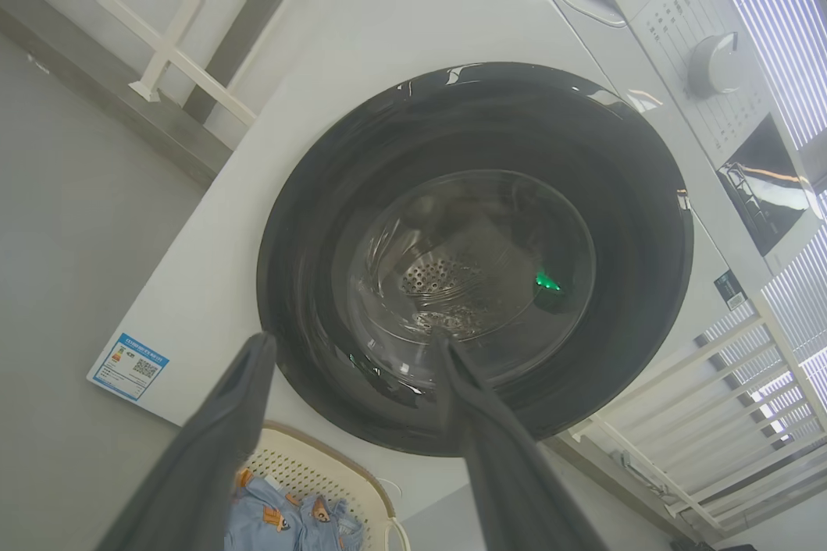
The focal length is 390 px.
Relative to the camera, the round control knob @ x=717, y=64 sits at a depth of 324 millimetres.
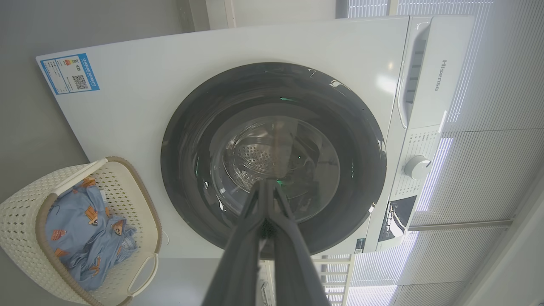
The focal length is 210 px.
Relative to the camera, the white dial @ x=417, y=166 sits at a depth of 433 millimetres.
